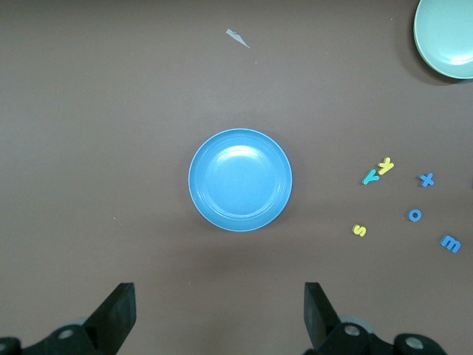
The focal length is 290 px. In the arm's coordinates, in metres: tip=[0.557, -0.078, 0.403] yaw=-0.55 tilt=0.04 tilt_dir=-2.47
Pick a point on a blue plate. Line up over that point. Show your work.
Blue plate: at (240, 174)
Where the gripper would land: (236, 186)
Error right in the image ~ 0.007 m
Error up in the image ~ 0.024 m
Image right, in the arm's axes = (cos(yaw), sin(yaw)) = (cos(-0.55), sin(-0.55)) = (0.853, -0.523)
Image up, in the arm's axes = (-sin(yaw), cos(yaw)) = (0.523, 0.853)
Move = error right * image right + error up * image up = 0.007 * (0.853, -0.523) + 0.024 * (0.523, 0.853) = (0.019, 0.017) m
Target = tip + move = (0.557, -0.078) + (0.019, 0.017) = (0.576, -0.061) m
Distance to move = sqrt(0.019**2 + 0.017**2) = 0.025 m
Lined up before moving (within 0.02 m)? 0.025 >= 0.02, so no
